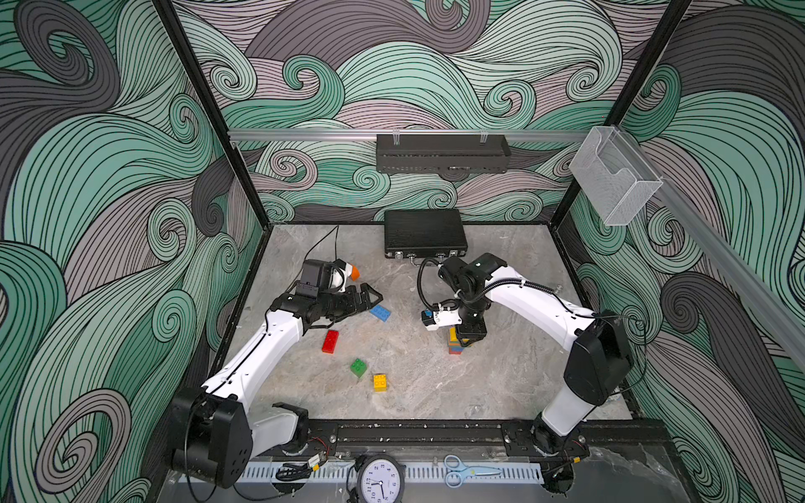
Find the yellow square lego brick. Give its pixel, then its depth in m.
(380, 381), 0.807 m
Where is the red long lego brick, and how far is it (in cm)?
(332, 336), 90.9 cm
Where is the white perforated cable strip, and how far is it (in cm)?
(428, 472), 71.1 cm
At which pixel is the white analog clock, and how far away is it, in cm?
(381, 478), 67.9 cm
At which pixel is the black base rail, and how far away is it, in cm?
(474, 431), 76.9 cm
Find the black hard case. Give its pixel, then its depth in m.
(406, 232), 1.126 m
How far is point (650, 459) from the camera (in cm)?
71.5
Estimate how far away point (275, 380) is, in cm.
84.9
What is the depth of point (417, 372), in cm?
86.3
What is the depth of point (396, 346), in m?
0.909
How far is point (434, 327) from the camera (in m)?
0.741
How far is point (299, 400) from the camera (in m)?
0.816
